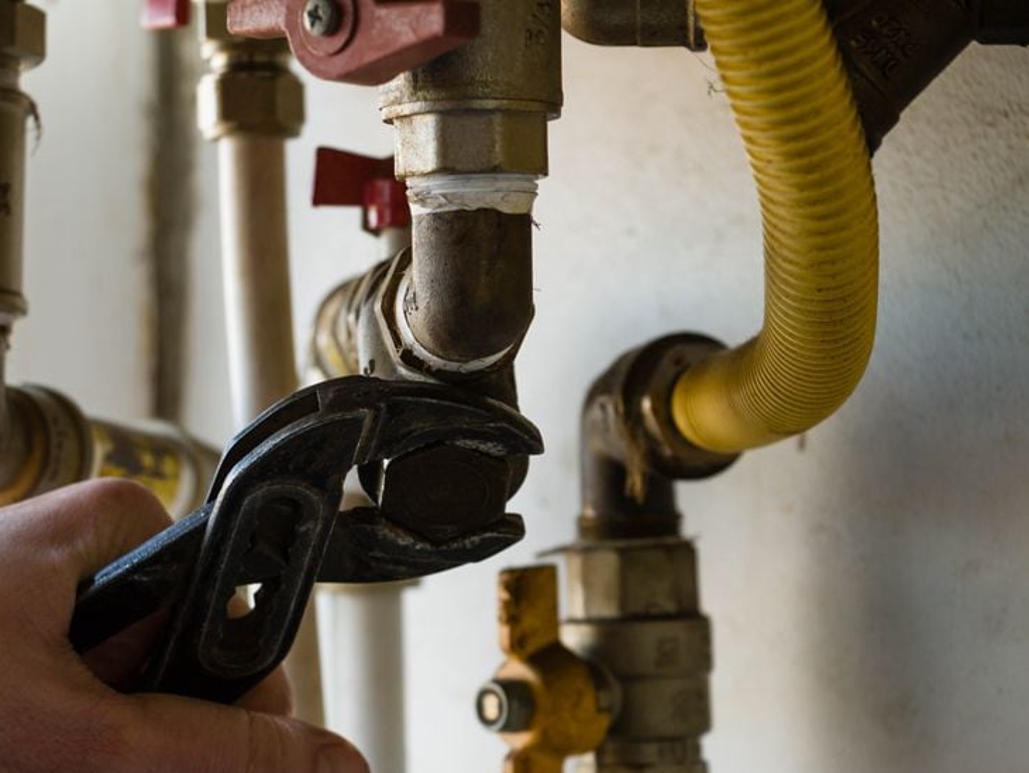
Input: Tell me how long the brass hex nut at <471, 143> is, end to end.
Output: 0.030 m
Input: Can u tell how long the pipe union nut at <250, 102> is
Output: 0.029 m
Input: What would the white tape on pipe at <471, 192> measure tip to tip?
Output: 0.025 m
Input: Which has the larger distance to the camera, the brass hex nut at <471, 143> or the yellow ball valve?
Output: The yellow ball valve
